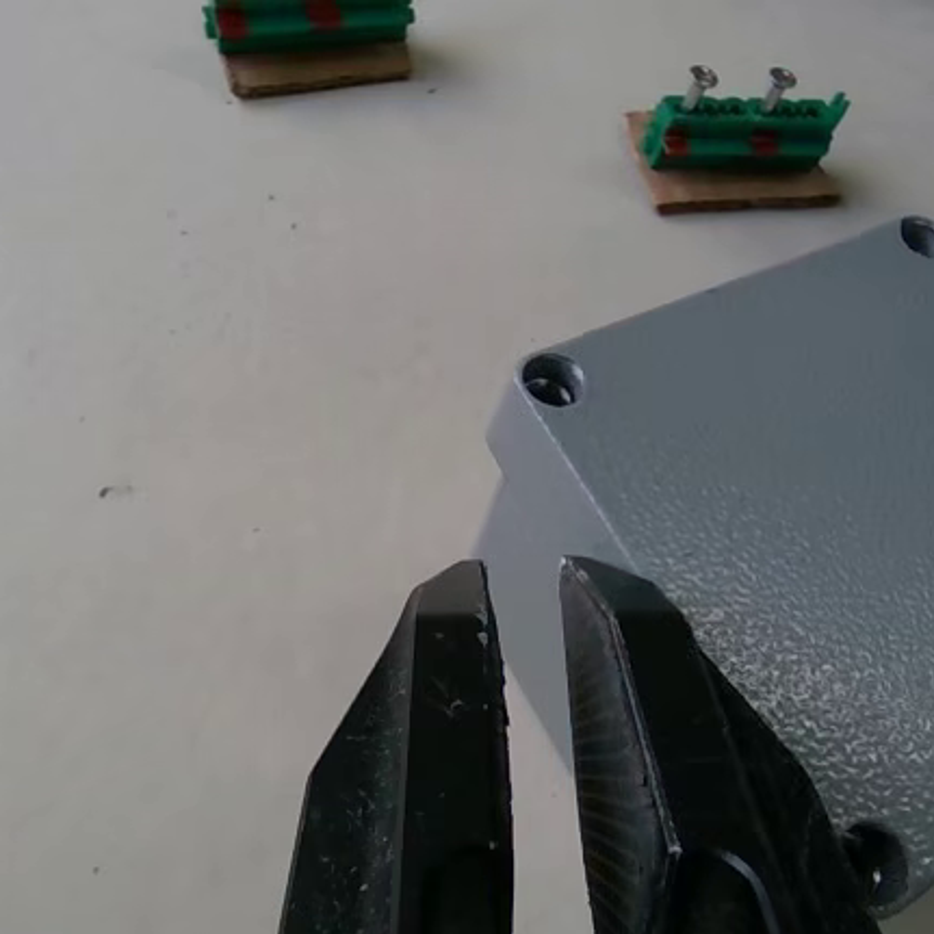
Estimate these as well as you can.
how long is the green terminal strip at (727, 131)
1) 10.0cm
2) 4.6cm
2
What gripper opening do I need for the green terminal strip at (727, 131)?
1) 3.1cm
2) 6.2cm
3) 1.5cm
3
How far into the scene is the screw at (783, 76), counting from the camera?
1) 11.0cm
2) 19.4cm
2
